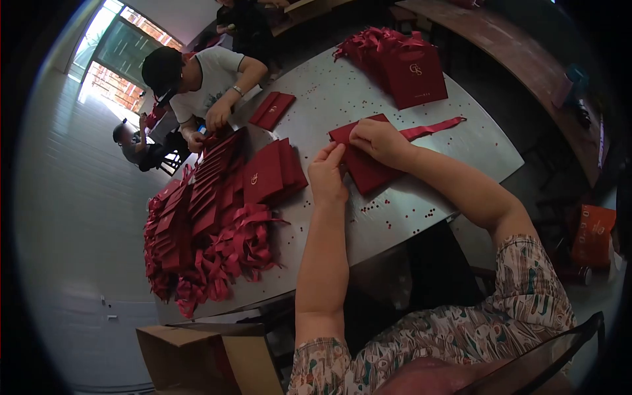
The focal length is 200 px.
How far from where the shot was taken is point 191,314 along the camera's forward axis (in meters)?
0.54

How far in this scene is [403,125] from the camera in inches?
15.91

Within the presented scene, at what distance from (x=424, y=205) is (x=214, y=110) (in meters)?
0.69

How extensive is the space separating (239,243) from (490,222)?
51.1 centimetres

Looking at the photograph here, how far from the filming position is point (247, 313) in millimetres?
1286

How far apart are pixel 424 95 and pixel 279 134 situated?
408 mm

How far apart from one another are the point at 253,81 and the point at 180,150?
6.049 ft

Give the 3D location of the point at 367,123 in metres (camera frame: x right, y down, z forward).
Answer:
(0.075, -0.147, 0.319)

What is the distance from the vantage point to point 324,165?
34.7 centimetres

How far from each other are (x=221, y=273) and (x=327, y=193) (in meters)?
0.38

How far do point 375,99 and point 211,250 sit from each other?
59.1cm

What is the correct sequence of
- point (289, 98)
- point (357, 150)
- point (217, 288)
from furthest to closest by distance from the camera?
1. point (289, 98)
2. point (217, 288)
3. point (357, 150)

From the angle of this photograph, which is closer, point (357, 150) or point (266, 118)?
point (357, 150)

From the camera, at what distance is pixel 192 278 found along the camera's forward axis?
1.677 ft

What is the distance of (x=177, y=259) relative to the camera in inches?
18.33

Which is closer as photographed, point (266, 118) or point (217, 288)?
point (217, 288)

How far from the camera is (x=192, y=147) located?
25.17 inches

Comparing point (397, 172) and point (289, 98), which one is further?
point (289, 98)

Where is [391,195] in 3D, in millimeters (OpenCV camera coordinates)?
(134, -28, 389)

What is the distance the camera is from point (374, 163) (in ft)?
1.22

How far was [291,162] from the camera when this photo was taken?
0.47 m

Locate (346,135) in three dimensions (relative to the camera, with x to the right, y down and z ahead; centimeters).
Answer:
(4.3, -14.2, 36.9)

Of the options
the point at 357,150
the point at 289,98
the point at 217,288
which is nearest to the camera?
the point at 357,150
